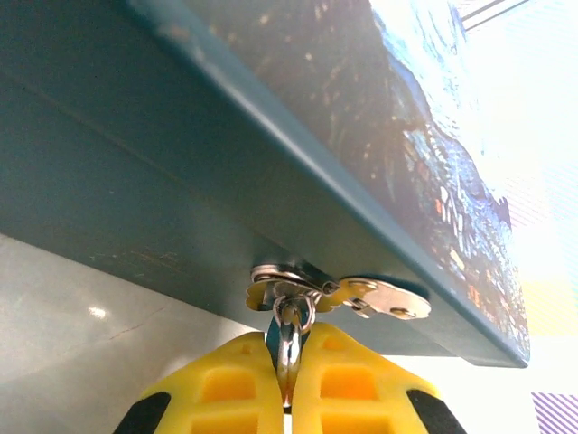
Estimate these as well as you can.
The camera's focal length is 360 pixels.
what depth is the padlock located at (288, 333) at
approximately 74 millimeters
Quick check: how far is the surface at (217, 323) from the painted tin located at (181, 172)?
approximately 81 millimeters
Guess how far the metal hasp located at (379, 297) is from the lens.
approximately 76 millimeters
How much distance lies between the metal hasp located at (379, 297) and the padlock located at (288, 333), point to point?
approximately 21 millimeters
